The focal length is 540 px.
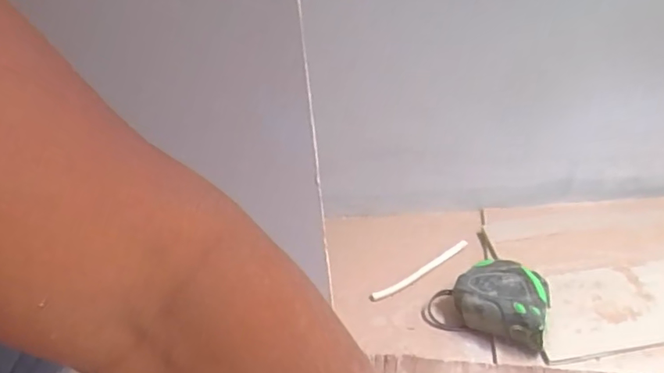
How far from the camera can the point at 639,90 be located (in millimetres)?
579

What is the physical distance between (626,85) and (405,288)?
319mm

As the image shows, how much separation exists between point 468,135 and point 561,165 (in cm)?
13.5

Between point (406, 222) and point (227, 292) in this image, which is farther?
point (406, 222)

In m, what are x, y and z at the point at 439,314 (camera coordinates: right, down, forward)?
(0.115, 0.137, 0.581)

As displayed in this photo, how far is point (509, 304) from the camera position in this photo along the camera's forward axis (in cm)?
52.2

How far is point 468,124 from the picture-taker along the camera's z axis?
0.60 m

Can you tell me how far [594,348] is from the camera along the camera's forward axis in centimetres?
52.9

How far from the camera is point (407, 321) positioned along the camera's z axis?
0.58 metres

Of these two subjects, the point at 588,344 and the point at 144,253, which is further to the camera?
the point at 588,344

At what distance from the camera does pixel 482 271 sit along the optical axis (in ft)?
1.85

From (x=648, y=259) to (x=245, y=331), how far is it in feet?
1.81

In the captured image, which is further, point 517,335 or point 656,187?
point 656,187

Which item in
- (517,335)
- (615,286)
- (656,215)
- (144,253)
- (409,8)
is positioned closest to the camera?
(144,253)

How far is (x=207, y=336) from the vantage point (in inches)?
7.57

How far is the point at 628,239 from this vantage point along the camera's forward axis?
2.026 feet

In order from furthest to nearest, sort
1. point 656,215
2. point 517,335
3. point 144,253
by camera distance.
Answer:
point 656,215
point 517,335
point 144,253

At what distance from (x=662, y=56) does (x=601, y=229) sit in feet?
0.67

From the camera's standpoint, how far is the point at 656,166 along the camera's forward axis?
66.3cm

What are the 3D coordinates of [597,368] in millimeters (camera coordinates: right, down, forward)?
(254, 174, 517)

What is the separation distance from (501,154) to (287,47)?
0.36 m

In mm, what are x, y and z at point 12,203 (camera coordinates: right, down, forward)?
(-87, 5, 148)

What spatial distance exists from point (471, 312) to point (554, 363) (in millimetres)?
89
